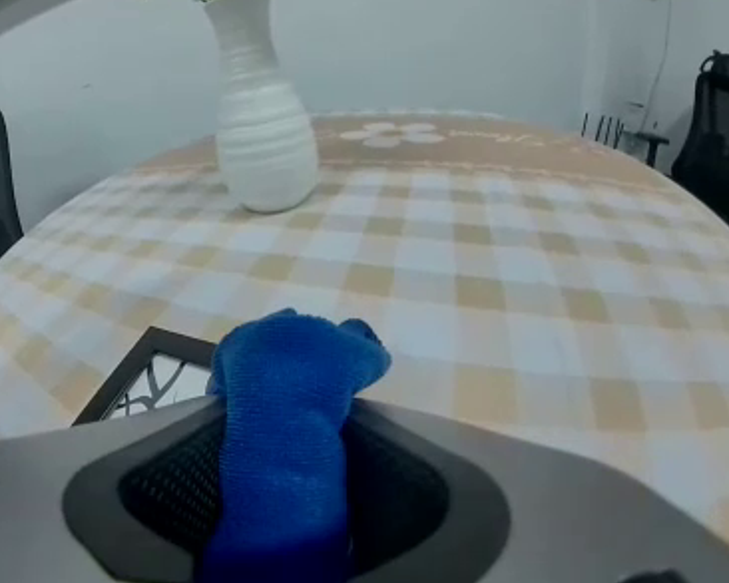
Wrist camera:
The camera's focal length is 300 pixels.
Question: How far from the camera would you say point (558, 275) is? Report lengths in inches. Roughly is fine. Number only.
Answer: 8

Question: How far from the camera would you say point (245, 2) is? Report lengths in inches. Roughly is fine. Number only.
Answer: 6

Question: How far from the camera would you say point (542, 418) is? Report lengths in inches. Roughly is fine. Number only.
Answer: 5

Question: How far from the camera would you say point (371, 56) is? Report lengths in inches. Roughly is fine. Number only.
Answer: 40

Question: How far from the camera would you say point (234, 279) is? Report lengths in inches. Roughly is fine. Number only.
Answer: 8

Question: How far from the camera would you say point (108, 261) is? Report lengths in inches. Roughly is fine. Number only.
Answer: 9

